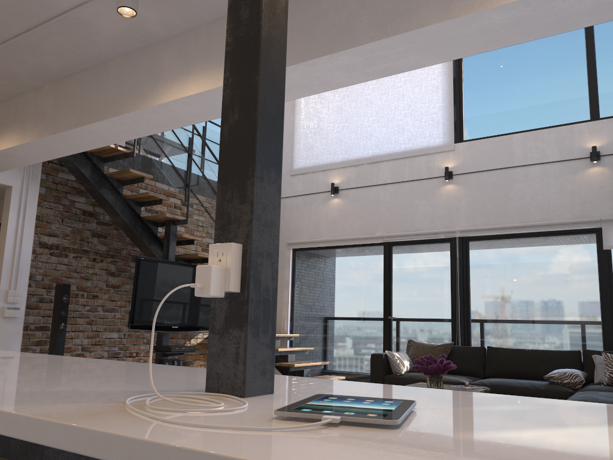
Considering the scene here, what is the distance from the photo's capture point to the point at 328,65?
2829 mm

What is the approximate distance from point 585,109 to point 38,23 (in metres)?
5.81

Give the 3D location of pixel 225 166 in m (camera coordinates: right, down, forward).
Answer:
(-0.17, -0.15, 1.12)

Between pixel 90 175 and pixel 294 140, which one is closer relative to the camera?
pixel 90 175

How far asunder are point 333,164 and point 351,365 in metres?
2.95

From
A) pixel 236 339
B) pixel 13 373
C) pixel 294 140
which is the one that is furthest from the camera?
pixel 294 140

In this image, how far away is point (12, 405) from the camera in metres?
0.84

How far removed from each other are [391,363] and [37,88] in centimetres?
432

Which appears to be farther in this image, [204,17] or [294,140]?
[294,140]

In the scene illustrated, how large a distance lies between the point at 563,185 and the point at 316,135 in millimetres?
3655

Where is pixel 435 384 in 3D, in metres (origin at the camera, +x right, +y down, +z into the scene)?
(1.05, 1.19, 4.33)

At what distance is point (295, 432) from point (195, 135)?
744cm

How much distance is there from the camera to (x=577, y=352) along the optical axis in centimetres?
549

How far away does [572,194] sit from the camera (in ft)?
20.2

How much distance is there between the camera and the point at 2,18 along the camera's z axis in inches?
129

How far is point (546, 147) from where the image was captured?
6.41 metres

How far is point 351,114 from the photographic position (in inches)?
314

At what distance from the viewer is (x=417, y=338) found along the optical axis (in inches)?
275

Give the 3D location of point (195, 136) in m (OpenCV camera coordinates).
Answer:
(-1.62, -1.48, 7.74)

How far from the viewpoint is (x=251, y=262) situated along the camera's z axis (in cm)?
105

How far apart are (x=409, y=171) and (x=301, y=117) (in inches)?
84.7

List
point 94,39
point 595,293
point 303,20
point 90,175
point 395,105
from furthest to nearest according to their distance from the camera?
1. point 395,105
2. point 595,293
3. point 90,175
4. point 94,39
5. point 303,20
